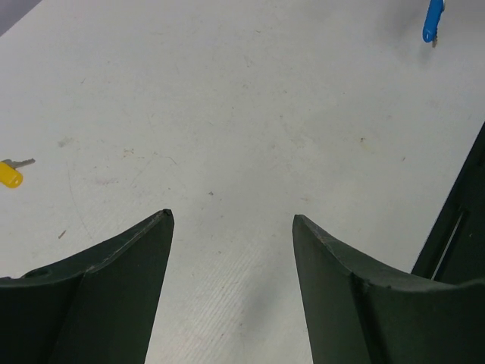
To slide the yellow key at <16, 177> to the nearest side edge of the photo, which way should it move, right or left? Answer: left
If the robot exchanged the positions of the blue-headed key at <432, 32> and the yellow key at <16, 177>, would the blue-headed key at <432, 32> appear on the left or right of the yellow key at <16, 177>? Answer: left
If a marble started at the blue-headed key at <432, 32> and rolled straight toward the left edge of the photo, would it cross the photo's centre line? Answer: yes
